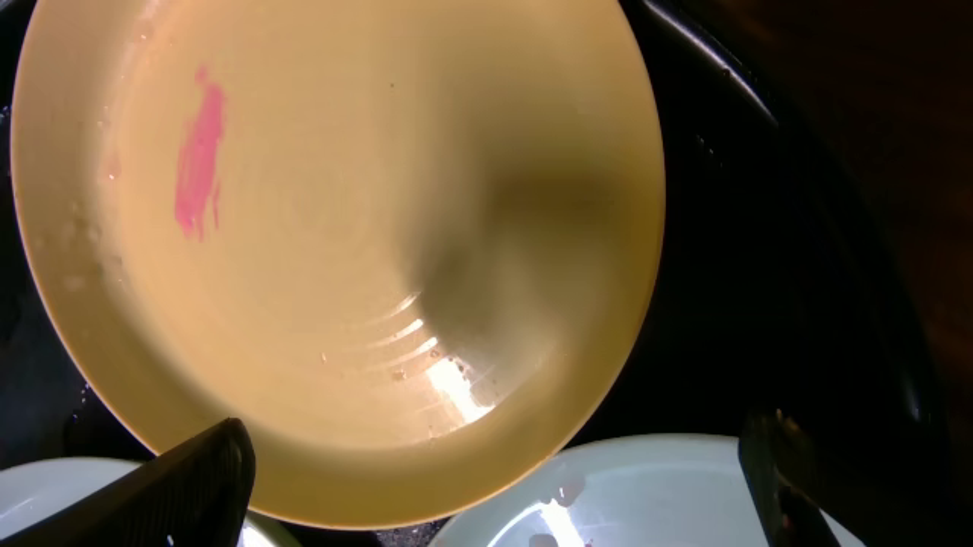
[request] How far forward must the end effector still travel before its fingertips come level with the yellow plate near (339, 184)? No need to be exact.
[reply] 0.07 meters
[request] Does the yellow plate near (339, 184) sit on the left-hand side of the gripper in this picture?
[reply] yes
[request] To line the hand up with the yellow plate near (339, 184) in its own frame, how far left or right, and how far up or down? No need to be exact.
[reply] 0.04 meters left; 0.03 meters up
